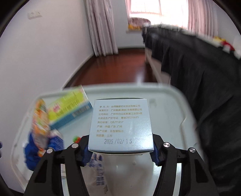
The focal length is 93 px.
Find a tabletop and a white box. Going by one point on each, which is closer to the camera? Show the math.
Tabletop: pixel (168, 108), depth ≈ 21.7 cm
White box: pixel (120, 125), depth ≈ 8.5 cm
Depths: 8.5 < 21.7
Answer: white box
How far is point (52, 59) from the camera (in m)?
0.64
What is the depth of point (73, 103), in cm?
22.1
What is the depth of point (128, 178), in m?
0.13
